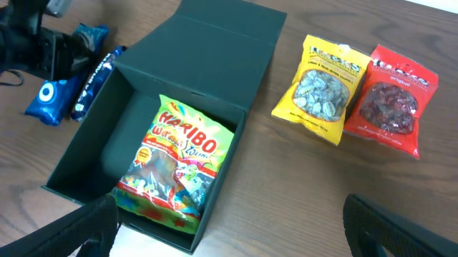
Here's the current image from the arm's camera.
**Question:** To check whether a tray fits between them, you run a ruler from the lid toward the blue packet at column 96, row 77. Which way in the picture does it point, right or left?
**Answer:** left

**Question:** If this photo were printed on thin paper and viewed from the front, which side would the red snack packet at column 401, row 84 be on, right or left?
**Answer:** right

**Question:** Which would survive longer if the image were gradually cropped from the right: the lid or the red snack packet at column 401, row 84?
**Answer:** the lid

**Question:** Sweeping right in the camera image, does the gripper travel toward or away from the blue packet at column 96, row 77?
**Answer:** away from

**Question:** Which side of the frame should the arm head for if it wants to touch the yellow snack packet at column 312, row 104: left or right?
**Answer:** right

